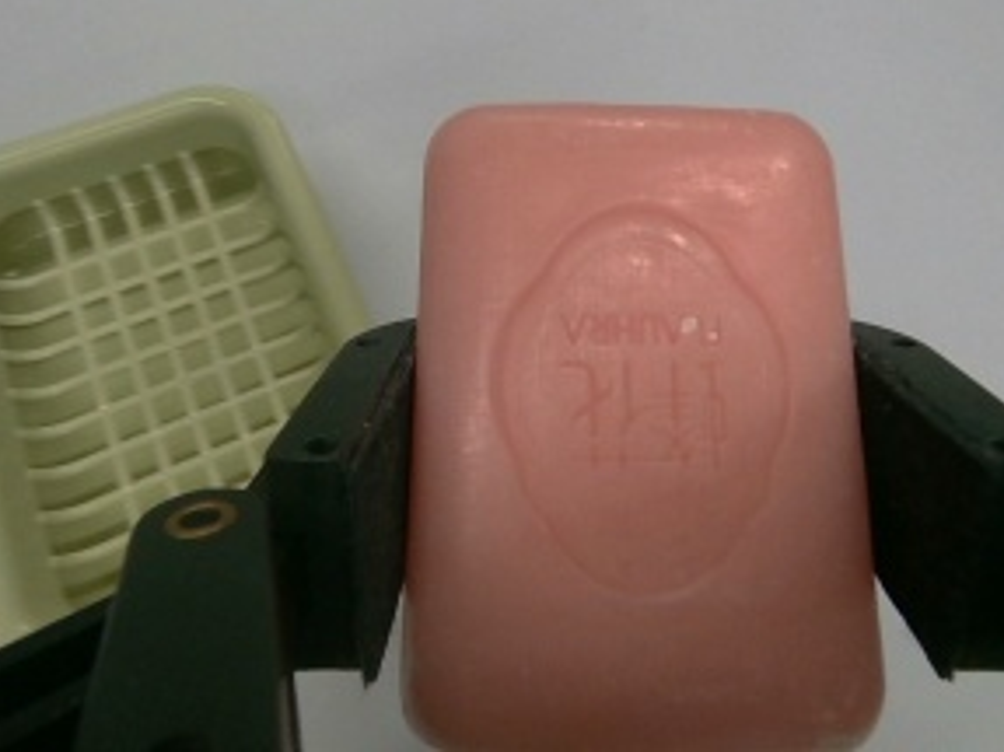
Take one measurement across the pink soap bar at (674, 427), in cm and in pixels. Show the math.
Actual size ≈ 4.4 cm
Endpoints: (417, 425), (854, 430)
Size in pixels = √((854 − 417)² + (430 − 425)²) = 437 px
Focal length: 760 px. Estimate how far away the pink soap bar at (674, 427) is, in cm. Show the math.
Distance = focal length × actual size / size in pixels = 760 × 4.4 / 437 = 7.7 cm
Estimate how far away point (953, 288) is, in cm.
21.1
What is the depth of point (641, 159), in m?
0.079
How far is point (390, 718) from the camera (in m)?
0.163
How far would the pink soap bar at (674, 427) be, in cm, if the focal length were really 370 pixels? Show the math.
Distance = focal length × actual size / size in pixels = 370 × 4.4 / 437 = 3.7 cm
